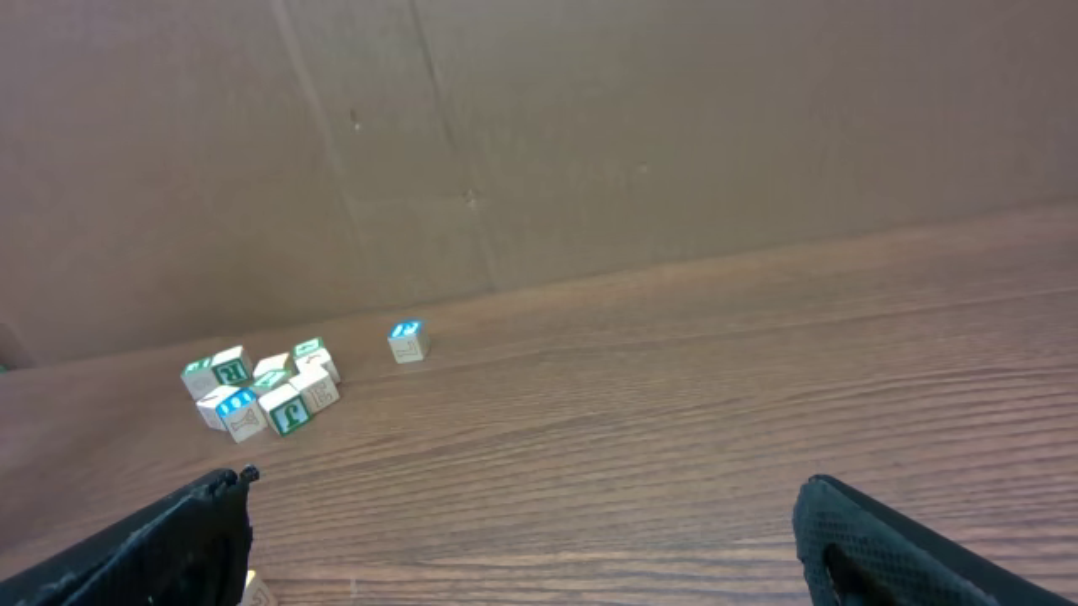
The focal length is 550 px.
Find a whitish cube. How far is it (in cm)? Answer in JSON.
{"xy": [312, 381], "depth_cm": 49.4}
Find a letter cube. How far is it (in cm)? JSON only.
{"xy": [410, 342], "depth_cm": 53.8}
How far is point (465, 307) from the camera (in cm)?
63.9
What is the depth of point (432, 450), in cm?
41.5
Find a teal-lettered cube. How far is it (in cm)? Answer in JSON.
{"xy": [229, 362], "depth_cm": 58.2}
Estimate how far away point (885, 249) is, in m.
0.532
